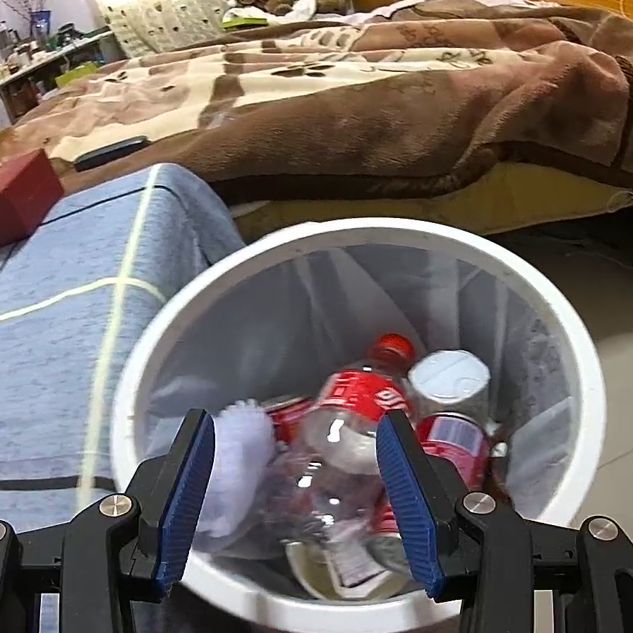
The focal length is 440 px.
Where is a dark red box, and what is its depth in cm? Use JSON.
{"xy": [8, 202], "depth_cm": 36.1}
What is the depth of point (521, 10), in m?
0.816
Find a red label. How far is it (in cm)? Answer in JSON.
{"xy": [361, 393], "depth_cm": 23.0}
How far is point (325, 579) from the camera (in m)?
0.207
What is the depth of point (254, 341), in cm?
28.9
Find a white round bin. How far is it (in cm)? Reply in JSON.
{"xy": [294, 307], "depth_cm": 29.5}
